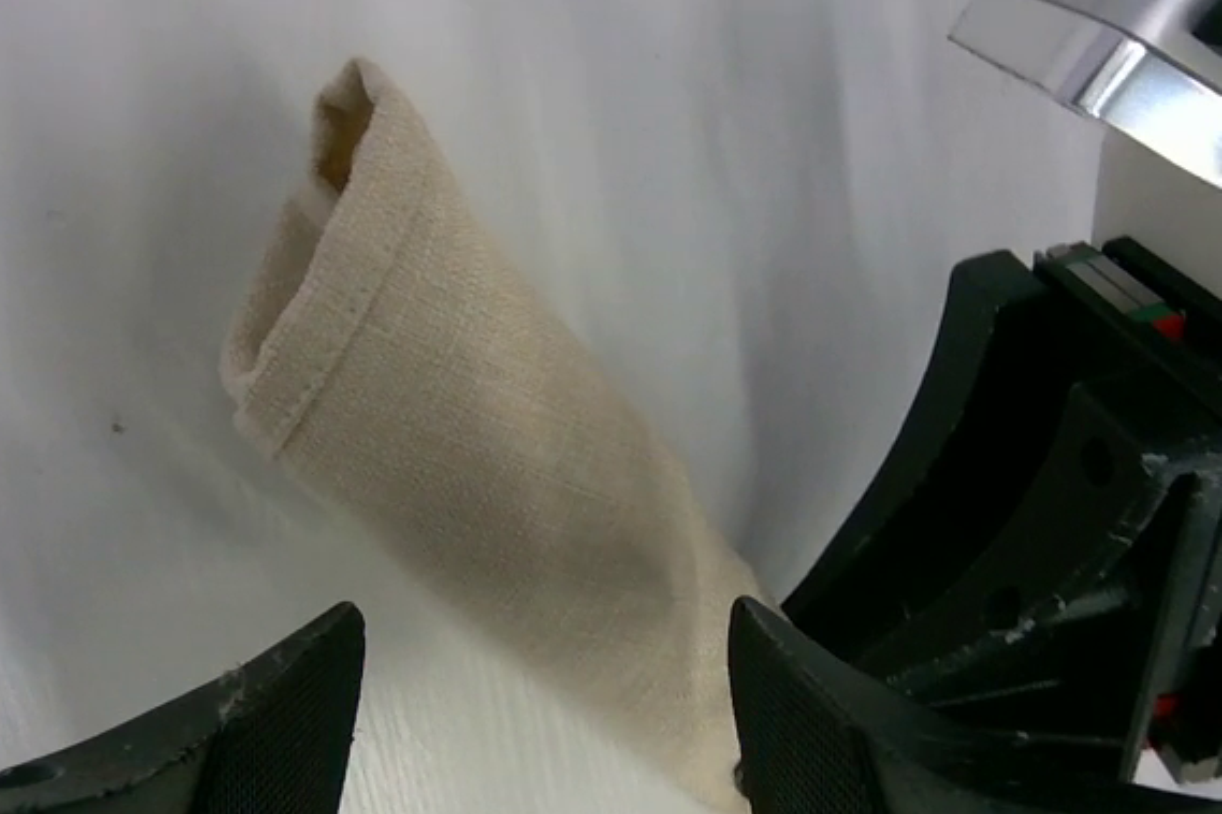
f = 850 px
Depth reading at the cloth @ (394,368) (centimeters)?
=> 15.0
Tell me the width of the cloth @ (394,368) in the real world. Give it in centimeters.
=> 5.7
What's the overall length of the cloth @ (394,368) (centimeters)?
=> 16.5
